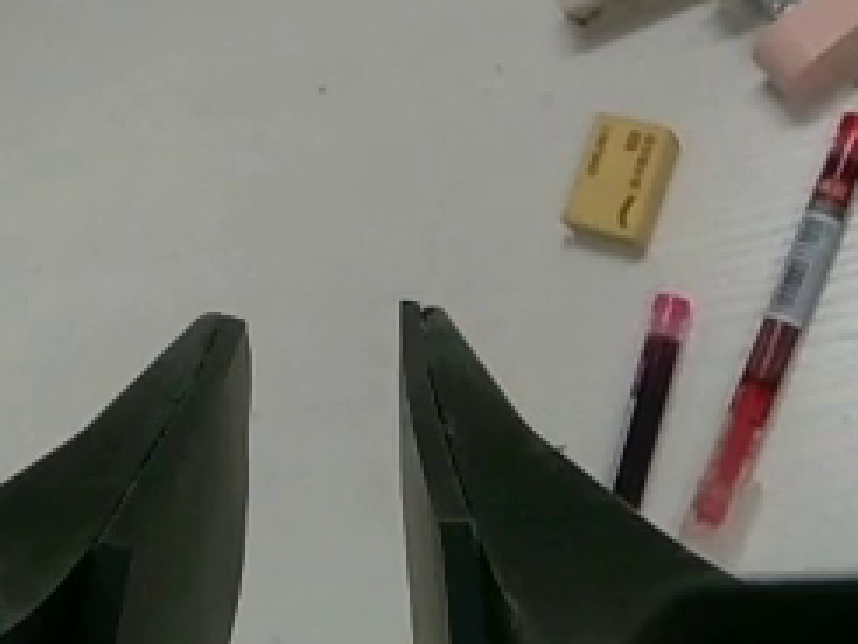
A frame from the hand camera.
Input: Someone directly behind the camera, looking where it looks, wants to face the long red pen located at (775, 327). Should they turn left or right?
A) right B) left
Output: A
Input: To spot the long red pen located at (775, 327) near the end of an edge-to-edge sweep of the photo, should the sweep begin at the left or right edge?
A) left B) right
Output: A
Input: Which direction, left or right, would you tug the yellow eraser located at (618, 183) to get it farther from the middle of the image?
A) right B) left
Output: A
